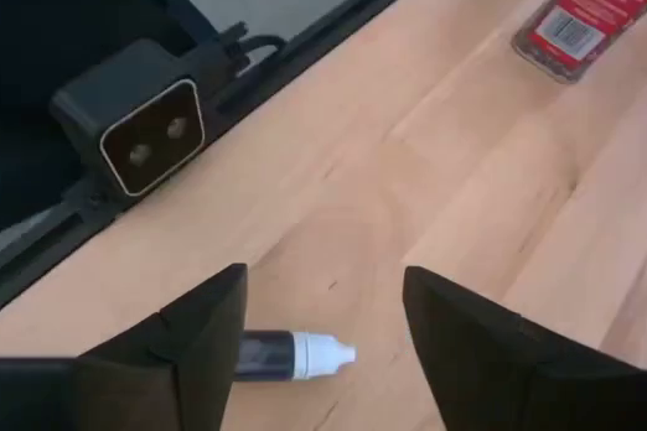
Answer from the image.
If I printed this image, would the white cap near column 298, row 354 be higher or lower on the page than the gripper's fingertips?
lower

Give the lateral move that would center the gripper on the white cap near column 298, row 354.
0.4 in left

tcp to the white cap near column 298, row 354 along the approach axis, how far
0.9 in

